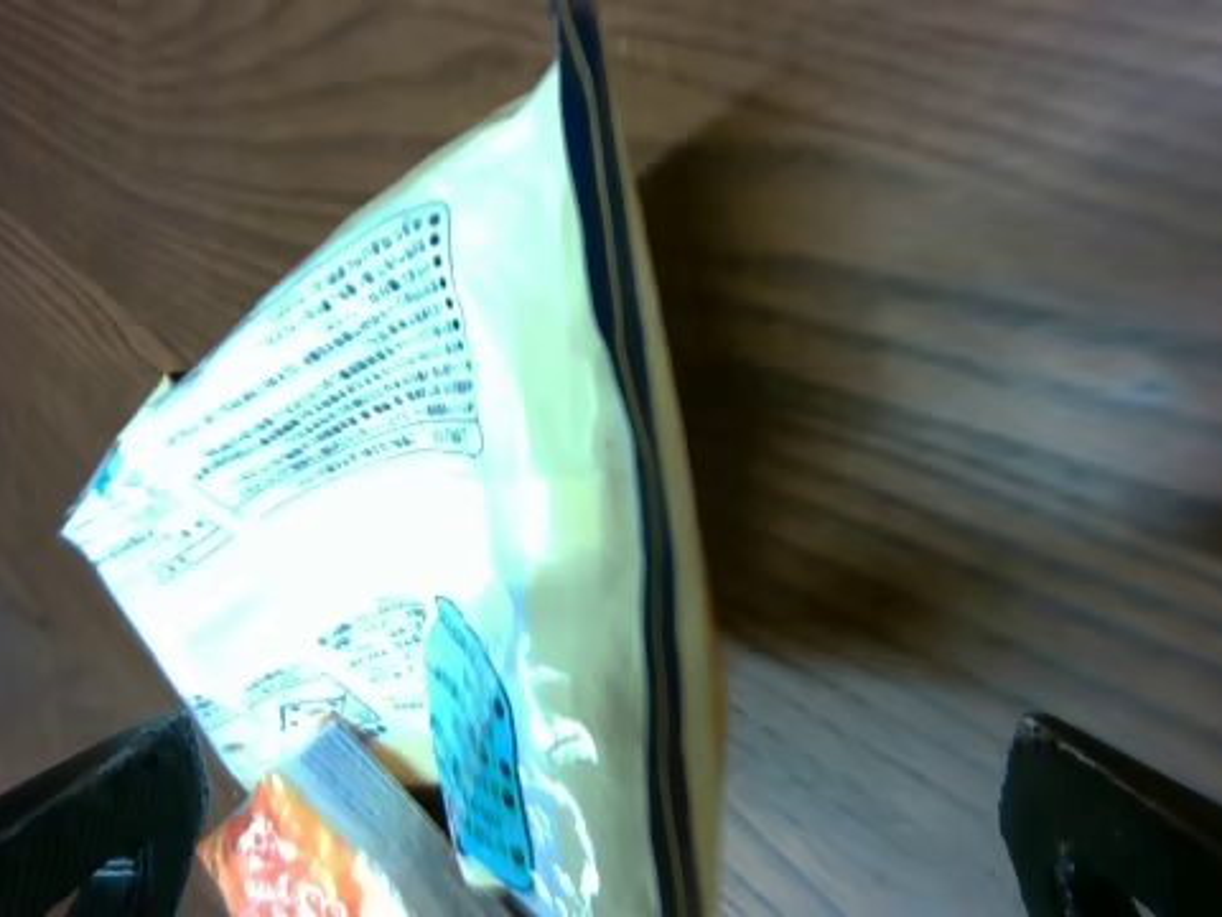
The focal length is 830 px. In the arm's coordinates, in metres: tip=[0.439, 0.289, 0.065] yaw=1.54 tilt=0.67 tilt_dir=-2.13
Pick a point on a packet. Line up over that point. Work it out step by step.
Packet: at (383, 526)
Where the gripper would land: (662, 714)
Offset right in the image ≈ -0.065 m
Offset up in the image ≈ 0.016 m
Image right, in the arm's axes = (cos(yaw), sin(yaw)) = (cos(1.54), sin(1.54)) = (0.031, 1.000)
Image up, in the arm's axes = (-sin(yaw), cos(yaw)) = (-1.000, 0.031)
Move = offset right · image right + offset up · image up = -0.065 · (0.031, 1.000) + 0.016 · (-1.000, 0.031) = (-0.018, -0.065) m
Goal = tip + move = (0.439, 0.289) + (-0.018, -0.065) = (0.421, 0.224) m
Length of the move = √((-0.018)² + (-0.065)²) = 0.067 m
Lined up before the move (within 0.02 m)? 0.067 ≥ 0.02, so no
